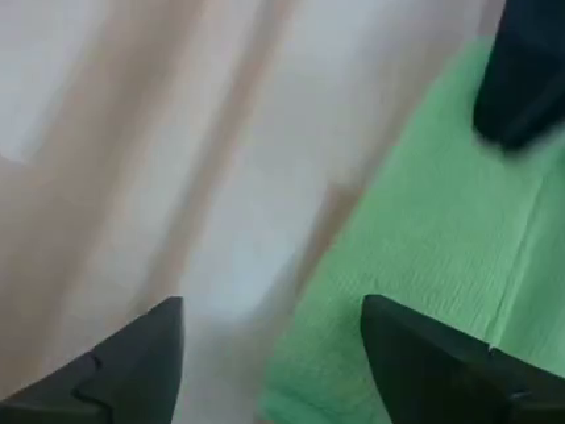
(1) Work out how far left or right the green towel @ x=502, y=242 is from the claw. Tell me briefly.
Solution: About 9 centimeters to the right.
(2) Does the TCP fall short of the green towel @ x=502, y=242 after 10 centimeters along its heading?
Solution: nope
